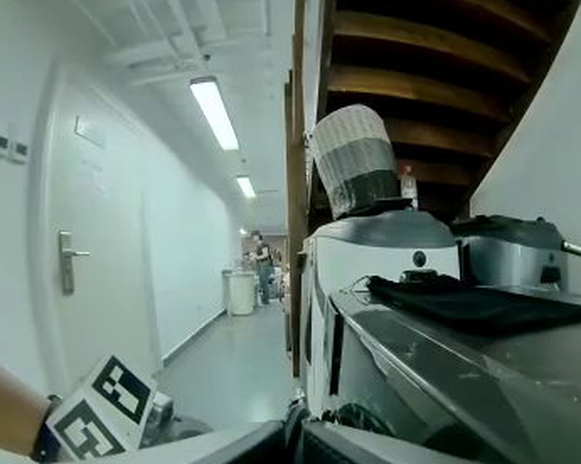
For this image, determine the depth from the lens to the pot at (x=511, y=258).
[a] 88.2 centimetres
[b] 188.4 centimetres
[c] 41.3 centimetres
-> a
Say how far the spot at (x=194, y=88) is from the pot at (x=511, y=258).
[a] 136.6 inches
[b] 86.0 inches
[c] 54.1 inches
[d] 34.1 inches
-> b
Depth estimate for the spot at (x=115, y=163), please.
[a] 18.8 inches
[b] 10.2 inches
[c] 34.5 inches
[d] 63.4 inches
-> d
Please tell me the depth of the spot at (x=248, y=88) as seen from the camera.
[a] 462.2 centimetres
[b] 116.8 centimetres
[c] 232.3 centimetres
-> c
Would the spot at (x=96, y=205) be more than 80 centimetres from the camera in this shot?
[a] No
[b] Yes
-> b
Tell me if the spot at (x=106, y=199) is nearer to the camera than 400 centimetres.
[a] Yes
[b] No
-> a
